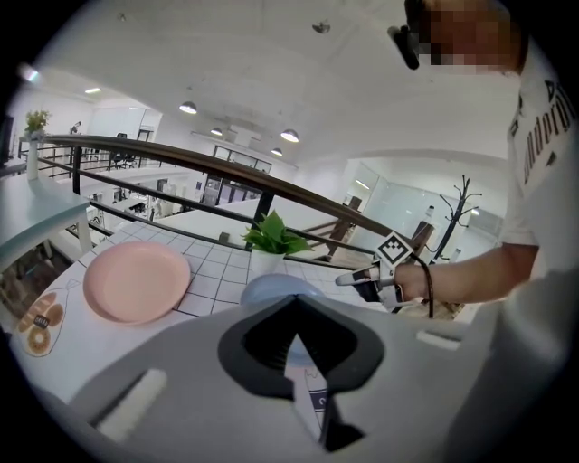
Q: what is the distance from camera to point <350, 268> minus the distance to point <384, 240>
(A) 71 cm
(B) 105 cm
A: (A)
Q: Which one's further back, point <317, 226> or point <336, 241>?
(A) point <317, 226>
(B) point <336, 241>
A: (A)
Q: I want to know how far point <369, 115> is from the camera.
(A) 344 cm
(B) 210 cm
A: (B)
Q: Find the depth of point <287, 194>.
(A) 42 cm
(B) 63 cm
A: (B)
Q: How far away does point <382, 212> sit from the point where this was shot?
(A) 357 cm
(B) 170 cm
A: (A)
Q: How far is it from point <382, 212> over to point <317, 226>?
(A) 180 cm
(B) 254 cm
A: (B)
